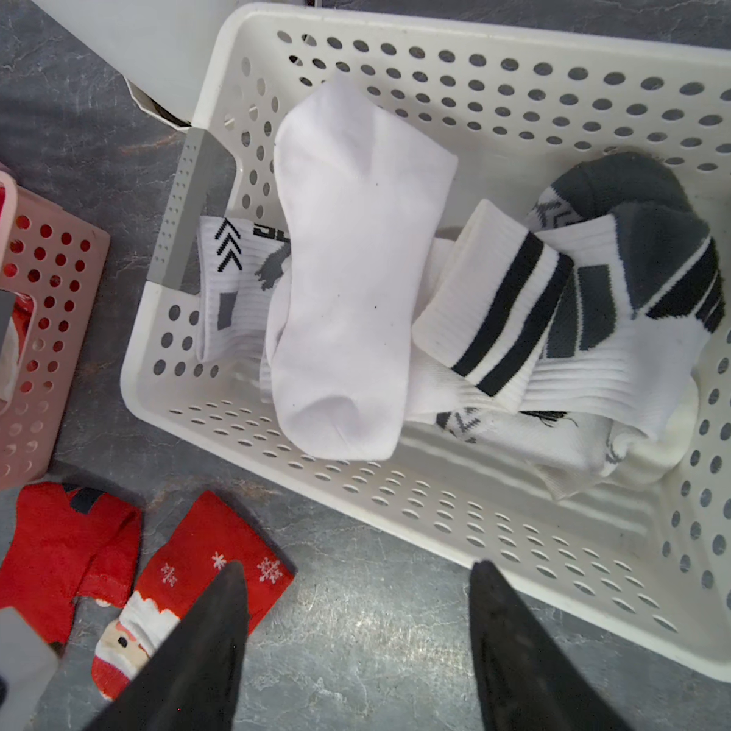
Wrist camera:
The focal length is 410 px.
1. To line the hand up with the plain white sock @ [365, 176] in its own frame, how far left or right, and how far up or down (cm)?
Move 0.4 cm to the right and 7.2 cm up.
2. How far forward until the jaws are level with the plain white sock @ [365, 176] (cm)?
The plain white sock @ [365, 176]: 15.3 cm.
